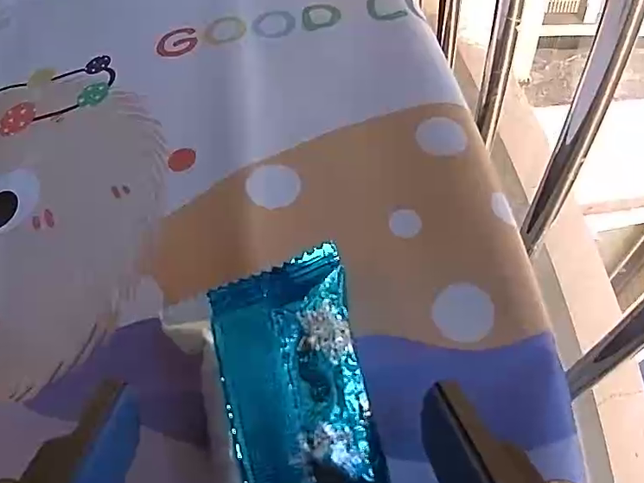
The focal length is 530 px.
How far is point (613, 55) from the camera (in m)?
0.218
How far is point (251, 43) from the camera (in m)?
0.211
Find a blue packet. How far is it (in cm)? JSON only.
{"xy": [304, 436], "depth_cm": 10.6}
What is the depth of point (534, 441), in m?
0.120
